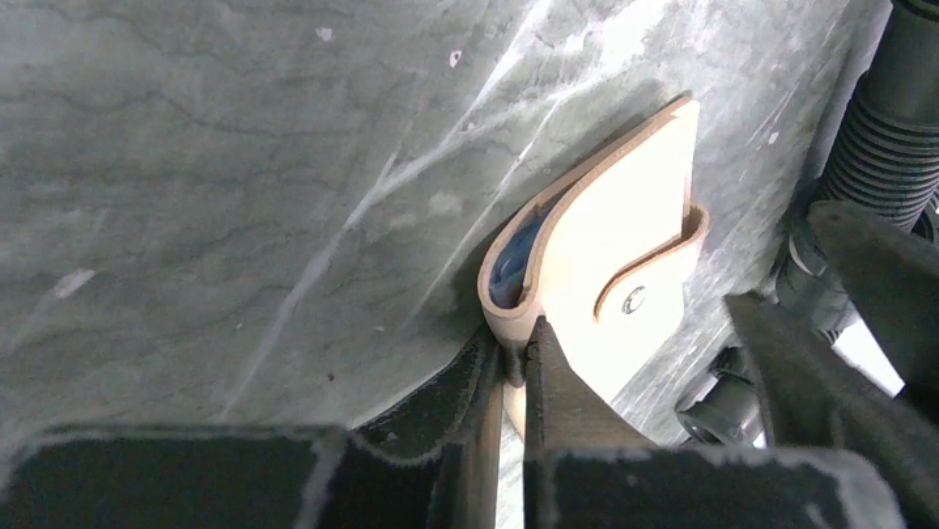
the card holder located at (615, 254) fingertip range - 1.4 inches
